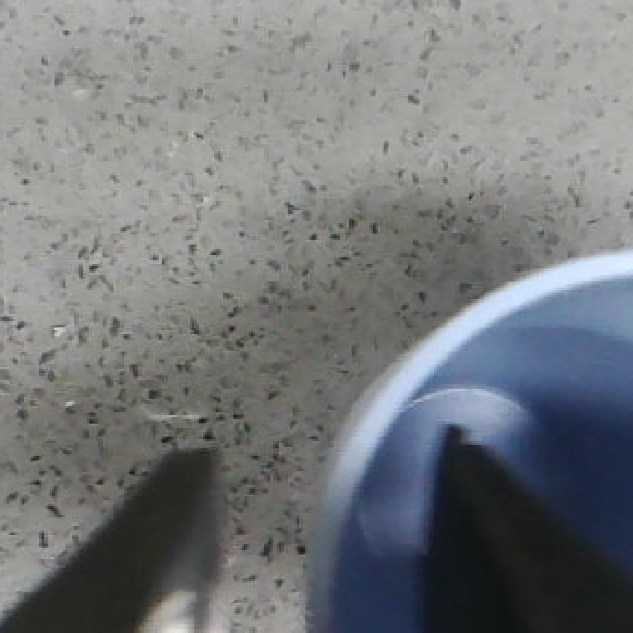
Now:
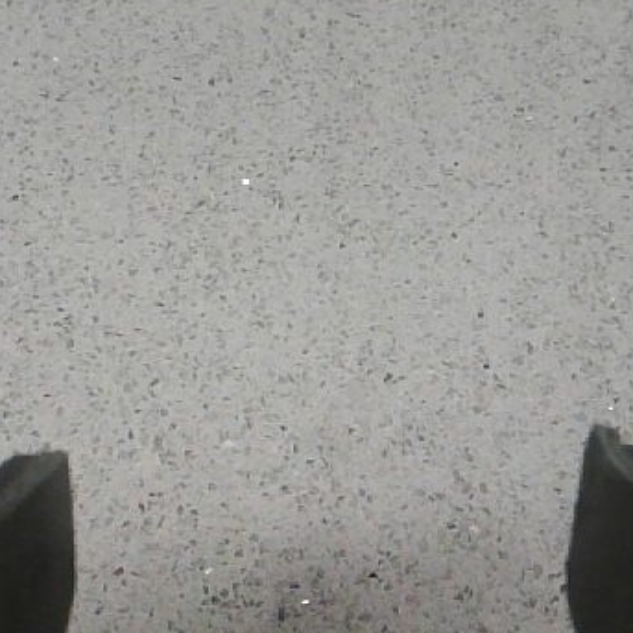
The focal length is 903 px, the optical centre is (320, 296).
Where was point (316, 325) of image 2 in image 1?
out of view
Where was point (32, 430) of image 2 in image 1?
out of view
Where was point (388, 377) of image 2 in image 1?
out of view
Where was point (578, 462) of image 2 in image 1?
out of view
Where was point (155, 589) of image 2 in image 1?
out of view
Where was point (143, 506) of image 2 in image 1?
out of view
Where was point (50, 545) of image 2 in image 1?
on the gripper
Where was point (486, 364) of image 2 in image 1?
out of view
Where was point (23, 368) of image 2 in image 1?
out of view
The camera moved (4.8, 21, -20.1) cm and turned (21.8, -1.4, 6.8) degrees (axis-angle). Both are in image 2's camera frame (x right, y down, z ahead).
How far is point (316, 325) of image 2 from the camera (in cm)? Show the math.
Same point in image 1: out of view, so can't triangulate
Depth ≈ 31.1 cm
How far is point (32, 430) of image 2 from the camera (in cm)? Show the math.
Same point in image 1: out of view, so can't triangulate
Depth ≈ 29.1 cm
